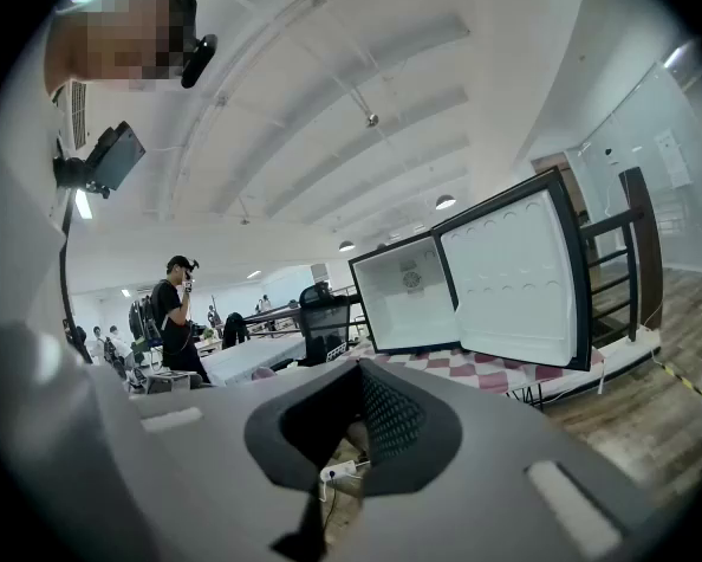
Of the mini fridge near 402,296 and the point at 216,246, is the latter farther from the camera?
yes
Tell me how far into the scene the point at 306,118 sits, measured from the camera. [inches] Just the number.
87.7
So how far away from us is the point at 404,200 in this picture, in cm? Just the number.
508.5
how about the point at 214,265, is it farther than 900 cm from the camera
no
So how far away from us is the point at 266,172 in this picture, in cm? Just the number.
317.3
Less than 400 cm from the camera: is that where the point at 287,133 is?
yes
